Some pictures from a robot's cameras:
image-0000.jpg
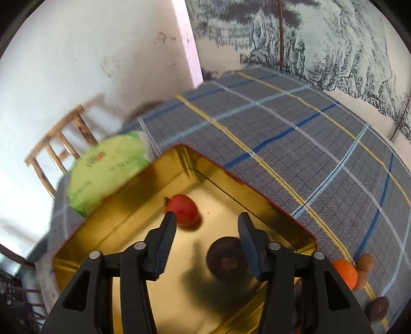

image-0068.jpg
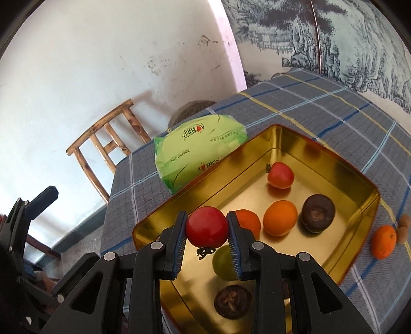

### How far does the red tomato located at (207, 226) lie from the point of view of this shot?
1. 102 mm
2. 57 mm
1

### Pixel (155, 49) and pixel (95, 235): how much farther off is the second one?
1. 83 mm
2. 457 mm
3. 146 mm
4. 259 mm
2

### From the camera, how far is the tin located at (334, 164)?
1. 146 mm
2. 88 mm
1

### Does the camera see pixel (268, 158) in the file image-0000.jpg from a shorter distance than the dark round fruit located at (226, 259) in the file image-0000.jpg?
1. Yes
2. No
2

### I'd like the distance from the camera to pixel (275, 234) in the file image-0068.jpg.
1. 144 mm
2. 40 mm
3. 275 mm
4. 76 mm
1

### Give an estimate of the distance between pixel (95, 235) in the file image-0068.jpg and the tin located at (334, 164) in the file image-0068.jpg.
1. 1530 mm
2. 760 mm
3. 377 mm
1

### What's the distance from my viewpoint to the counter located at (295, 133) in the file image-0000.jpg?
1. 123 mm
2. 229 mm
2

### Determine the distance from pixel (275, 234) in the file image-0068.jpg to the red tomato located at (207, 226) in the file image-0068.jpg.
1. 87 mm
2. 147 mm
1

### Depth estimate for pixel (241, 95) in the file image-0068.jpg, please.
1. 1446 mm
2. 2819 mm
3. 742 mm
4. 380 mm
4

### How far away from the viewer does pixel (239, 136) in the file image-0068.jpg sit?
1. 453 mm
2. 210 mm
2

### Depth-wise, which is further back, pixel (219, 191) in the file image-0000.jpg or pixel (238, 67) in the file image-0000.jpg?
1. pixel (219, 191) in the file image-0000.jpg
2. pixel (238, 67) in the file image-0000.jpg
2

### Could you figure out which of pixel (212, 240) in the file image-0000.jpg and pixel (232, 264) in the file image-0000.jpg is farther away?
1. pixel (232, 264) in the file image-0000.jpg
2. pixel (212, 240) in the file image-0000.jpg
2

